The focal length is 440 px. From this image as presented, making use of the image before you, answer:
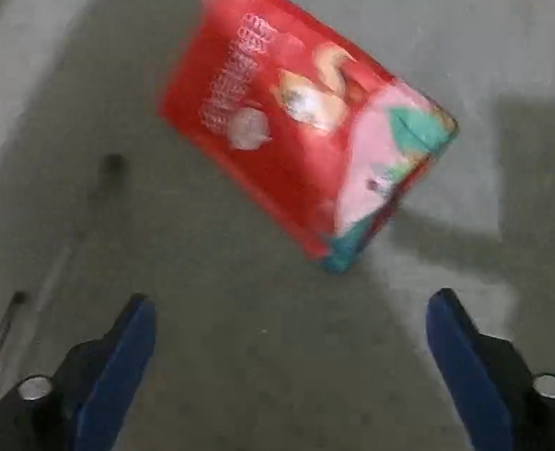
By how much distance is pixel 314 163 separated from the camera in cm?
29.7

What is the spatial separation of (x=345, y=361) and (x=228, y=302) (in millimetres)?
114

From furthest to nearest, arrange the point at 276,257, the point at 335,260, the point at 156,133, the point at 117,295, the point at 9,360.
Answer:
the point at 9,360 → the point at 117,295 → the point at 156,133 → the point at 276,257 → the point at 335,260

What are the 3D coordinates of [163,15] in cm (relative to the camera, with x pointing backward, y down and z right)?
(-35.0, -18.5, -10.3)

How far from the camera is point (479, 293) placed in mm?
262

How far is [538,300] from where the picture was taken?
240mm

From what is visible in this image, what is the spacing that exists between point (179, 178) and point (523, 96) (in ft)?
0.926

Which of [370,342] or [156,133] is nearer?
[370,342]

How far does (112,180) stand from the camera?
0.433 meters

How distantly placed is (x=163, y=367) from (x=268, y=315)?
6.83 inches

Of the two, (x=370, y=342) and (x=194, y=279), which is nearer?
(x=370, y=342)

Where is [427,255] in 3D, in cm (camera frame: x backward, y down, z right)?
(-27.6, 2.1, 9.8)

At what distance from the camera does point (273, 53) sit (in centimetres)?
29.5

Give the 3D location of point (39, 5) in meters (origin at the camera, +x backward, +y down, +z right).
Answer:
(-0.459, -0.280, -0.314)

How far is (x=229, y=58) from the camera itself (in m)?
0.316

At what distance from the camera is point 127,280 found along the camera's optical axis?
453mm

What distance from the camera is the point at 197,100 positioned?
1.125 feet

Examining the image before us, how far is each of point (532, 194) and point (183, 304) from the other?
317 mm

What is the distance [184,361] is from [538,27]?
1.384ft

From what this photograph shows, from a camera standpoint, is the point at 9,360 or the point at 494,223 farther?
the point at 9,360

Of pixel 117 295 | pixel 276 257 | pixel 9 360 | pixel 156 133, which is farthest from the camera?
pixel 9 360

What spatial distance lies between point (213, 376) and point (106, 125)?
276 millimetres

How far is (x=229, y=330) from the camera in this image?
0.386 metres
